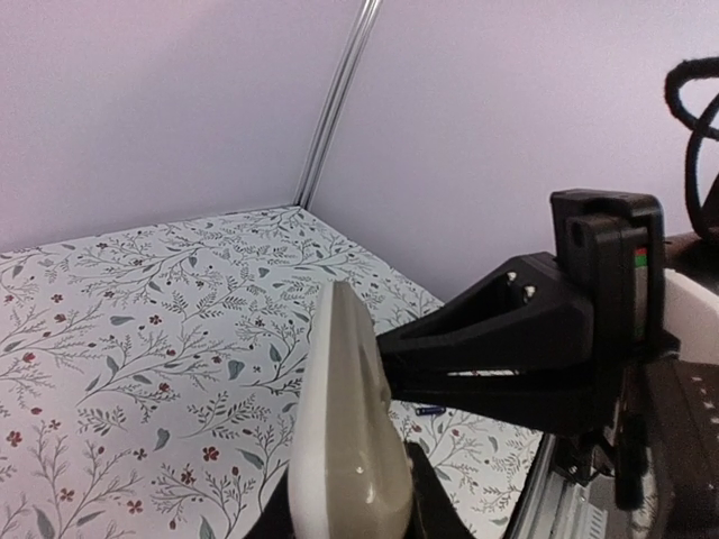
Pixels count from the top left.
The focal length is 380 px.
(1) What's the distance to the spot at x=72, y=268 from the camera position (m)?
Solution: 0.45
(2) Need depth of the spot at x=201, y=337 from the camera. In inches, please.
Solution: 18
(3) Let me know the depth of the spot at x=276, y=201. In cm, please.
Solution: 90
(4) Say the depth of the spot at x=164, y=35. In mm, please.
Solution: 465
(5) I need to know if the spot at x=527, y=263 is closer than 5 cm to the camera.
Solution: Nope.
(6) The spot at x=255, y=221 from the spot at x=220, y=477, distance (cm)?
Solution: 56
